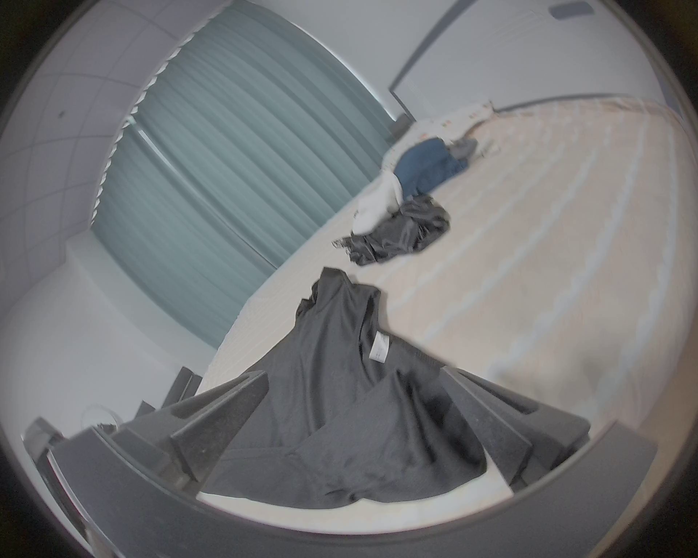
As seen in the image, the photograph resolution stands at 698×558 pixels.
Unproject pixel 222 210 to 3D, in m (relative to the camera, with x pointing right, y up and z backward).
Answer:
(-1.167, 0.634, -1.486)

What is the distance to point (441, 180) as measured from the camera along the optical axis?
0.426 meters

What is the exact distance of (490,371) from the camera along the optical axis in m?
0.123

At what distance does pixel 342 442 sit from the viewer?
157 millimetres

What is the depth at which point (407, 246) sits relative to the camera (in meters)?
0.316

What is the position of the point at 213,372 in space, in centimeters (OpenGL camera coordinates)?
(-68.3, -47.4, -76.8)

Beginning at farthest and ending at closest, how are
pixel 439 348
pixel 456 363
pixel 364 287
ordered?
1. pixel 364 287
2. pixel 439 348
3. pixel 456 363

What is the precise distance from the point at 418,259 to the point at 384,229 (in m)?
0.107

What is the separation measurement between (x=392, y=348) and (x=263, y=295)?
42.56 inches

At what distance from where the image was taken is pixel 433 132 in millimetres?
578

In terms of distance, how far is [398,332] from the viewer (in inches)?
8.95

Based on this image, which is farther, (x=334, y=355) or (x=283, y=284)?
(x=283, y=284)

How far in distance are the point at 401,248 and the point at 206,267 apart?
2094mm

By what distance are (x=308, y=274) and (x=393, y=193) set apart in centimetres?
43.4

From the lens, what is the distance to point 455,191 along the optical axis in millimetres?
358

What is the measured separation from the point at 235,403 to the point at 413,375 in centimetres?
15.6

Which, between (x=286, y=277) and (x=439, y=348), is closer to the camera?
(x=439, y=348)

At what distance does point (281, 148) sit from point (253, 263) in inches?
43.13

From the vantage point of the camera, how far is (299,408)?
0.238 m

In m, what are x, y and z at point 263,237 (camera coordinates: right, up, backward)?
(-0.798, 0.388, -1.657)

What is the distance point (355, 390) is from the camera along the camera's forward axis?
0.204m

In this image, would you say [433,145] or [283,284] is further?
[283,284]

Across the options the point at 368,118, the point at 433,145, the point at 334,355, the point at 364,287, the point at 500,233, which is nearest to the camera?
the point at 500,233
